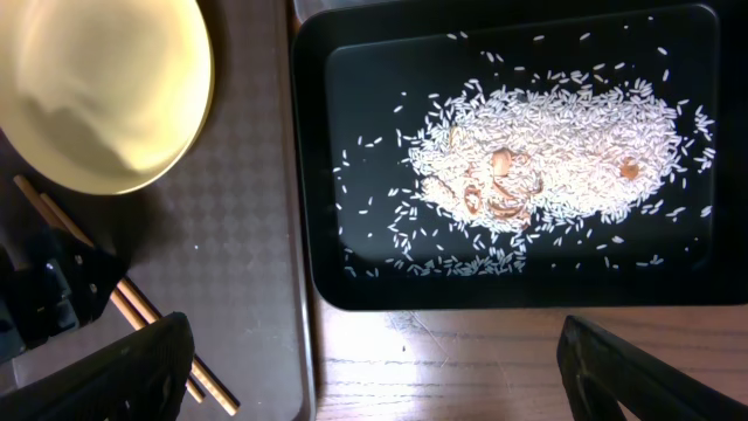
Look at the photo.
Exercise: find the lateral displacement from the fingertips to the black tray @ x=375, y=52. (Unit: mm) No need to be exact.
2 right
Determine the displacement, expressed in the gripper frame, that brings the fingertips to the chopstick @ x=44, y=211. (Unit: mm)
274 left, then 61 down, then 211 forward
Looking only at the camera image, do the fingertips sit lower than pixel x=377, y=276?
yes
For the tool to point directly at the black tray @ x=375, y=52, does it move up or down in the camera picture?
up
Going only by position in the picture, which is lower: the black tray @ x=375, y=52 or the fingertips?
the fingertips
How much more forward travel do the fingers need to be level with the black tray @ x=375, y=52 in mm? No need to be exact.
210
